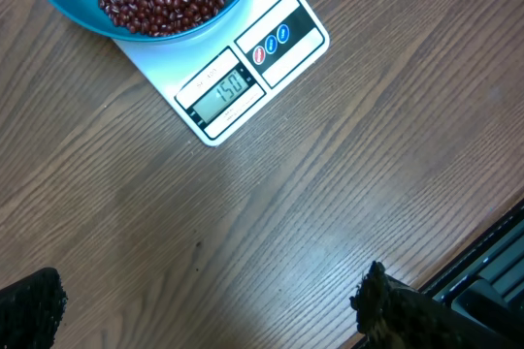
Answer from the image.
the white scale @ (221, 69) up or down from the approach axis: up
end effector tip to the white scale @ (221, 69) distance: 23.0 centimetres
